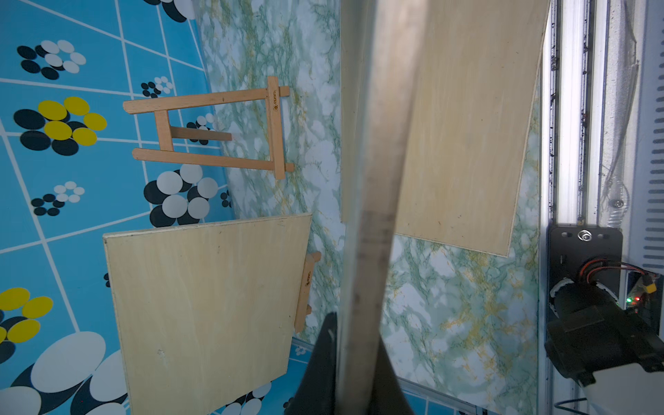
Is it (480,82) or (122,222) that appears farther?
(122,222)

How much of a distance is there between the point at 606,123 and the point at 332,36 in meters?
0.416

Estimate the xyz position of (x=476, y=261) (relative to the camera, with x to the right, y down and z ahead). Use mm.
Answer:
(219, 103, 383)

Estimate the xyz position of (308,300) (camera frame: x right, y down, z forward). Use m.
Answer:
(-0.087, 0.248, 0.585)

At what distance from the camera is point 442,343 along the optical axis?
43.8 centimetres

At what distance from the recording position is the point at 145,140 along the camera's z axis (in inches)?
21.75

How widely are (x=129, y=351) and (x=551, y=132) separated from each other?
70.9 cm

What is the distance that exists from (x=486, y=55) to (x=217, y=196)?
71.5 cm

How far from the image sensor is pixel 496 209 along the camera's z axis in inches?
13.78

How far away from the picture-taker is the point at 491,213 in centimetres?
35.4

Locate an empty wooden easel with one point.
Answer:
[215, 129]

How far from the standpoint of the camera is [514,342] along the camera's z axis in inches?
14.90

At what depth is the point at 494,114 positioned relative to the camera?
32.7 centimetres

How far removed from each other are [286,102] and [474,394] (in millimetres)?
649

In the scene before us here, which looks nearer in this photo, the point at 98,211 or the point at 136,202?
the point at 98,211

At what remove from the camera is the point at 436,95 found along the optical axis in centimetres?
35.5

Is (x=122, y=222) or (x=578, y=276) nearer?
(x=578, y=276)

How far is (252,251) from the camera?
1.486 feet
